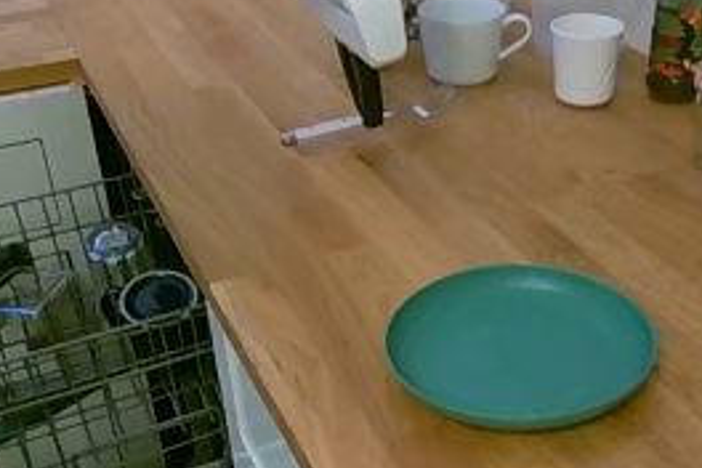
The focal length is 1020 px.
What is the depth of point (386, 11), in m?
0.920
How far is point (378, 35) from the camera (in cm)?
92.5
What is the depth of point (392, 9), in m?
0.921
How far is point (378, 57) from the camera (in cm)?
93.4
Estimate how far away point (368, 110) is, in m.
1.055
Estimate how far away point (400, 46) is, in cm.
93.9
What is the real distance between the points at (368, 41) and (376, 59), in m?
0.019
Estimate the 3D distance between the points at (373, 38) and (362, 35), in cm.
1.0
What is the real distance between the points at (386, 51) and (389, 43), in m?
0.008
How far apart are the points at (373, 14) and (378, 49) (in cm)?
3.1
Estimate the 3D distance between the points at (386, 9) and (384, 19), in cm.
1.0
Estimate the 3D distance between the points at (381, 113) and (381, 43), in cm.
14.2
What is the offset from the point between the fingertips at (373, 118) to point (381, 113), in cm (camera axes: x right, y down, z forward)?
1.0, -0.3, -1.2
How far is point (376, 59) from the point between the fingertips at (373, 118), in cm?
14.5
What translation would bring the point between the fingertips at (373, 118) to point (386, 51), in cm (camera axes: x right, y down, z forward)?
2.8, -3.6, -14.2
